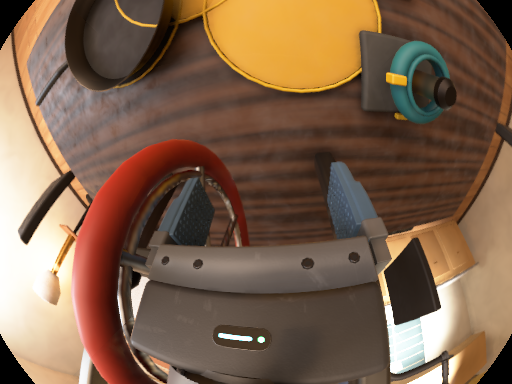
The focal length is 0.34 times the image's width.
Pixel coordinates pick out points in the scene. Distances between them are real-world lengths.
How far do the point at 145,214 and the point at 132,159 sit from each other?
0.037 meters

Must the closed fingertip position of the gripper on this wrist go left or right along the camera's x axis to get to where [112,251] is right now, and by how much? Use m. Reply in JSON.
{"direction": "left", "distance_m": 0.078}

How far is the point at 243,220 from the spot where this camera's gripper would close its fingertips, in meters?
0.195

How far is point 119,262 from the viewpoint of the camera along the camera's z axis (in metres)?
0.069

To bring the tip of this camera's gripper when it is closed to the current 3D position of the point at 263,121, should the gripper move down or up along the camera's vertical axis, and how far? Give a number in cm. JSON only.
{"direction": "up", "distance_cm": 11.8}

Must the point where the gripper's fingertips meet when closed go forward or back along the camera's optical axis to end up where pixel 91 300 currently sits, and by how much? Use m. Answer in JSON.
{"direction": "back", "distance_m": 0.088}

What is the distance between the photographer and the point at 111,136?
1.014ft

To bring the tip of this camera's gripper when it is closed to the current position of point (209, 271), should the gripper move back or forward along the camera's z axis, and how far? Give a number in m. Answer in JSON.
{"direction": "back", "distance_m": 0.069}

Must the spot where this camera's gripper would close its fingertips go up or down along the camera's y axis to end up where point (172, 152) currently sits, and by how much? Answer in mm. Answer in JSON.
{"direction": "up", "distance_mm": 29}

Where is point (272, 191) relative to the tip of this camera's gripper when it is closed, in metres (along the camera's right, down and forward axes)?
(0.029, 0.001, 0.262)

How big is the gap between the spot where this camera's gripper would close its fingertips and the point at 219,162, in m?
0.111

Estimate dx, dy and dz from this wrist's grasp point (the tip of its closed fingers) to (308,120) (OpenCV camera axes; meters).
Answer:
(0.082, -0.120, 0.144)

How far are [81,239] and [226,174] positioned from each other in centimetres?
20.4

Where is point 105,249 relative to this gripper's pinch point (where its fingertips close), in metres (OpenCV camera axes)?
(-0.079, 0.029, -0.072)

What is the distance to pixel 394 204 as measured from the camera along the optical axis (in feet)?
1.283

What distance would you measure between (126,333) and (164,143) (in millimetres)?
139

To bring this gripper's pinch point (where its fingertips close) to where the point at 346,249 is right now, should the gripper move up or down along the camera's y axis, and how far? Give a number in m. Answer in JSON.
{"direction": "down", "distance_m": 0.024}

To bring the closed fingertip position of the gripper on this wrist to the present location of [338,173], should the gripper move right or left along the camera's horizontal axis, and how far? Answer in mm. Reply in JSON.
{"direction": "right", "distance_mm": 43}

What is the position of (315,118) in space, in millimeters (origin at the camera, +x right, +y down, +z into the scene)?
(101, -125, 271)

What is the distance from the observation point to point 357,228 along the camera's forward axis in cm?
7.4
